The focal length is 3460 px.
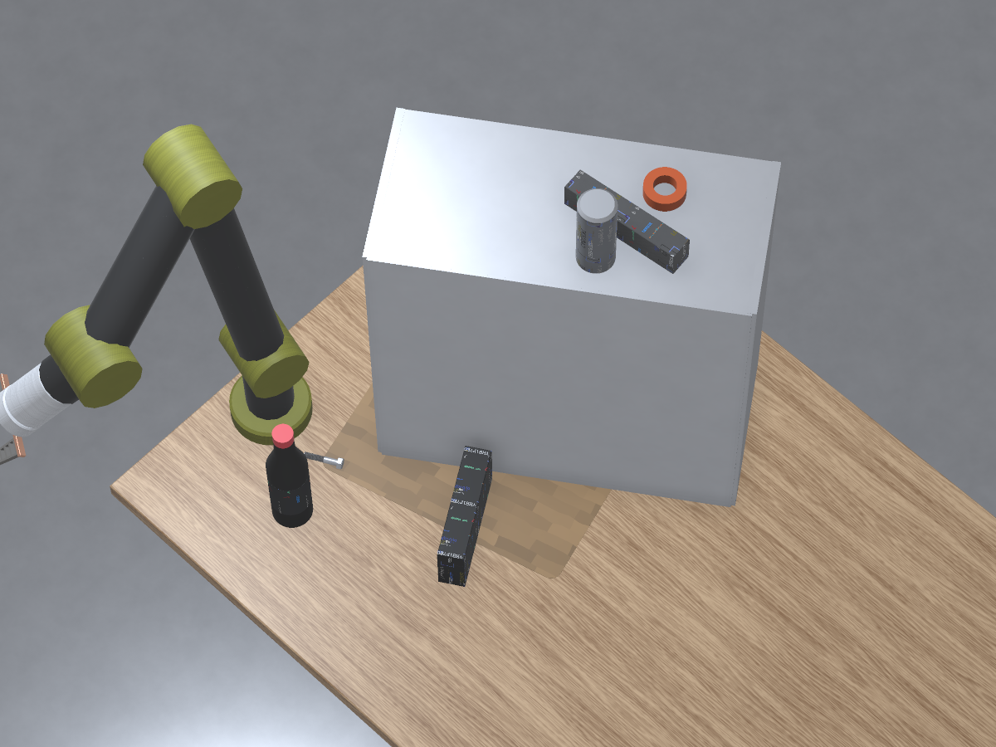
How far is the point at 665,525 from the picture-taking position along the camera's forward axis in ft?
16.401

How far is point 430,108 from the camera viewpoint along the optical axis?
640.4 centimetres

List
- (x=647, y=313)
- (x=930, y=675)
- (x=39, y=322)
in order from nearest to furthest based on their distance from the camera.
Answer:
(x=647, y=313) < (x=930, y=675) < (x=39, y=322)

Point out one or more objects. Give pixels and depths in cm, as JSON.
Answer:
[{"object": "can", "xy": [596, 231], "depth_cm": 447.4}, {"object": "box", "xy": [465, 516], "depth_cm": 491.0}]

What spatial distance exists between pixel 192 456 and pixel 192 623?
2.902 feet

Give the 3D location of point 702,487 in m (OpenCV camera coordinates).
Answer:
(0.294, 0.164, 4.975)

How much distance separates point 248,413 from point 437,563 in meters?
0.381

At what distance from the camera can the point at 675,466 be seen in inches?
194.20

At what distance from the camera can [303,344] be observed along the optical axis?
5153 mm

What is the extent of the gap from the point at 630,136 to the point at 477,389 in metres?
1.621

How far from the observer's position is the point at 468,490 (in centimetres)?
493.1

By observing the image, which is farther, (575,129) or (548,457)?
(575,129)

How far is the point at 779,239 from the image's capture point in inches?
246.37

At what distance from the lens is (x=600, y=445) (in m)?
4.918

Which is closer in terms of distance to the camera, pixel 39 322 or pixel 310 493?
pixel 310 493

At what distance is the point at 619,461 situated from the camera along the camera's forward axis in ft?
16.243

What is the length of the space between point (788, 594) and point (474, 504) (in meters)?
0.467

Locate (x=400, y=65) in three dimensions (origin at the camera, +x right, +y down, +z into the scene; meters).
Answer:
(-0.182, -0.575, 6.452)
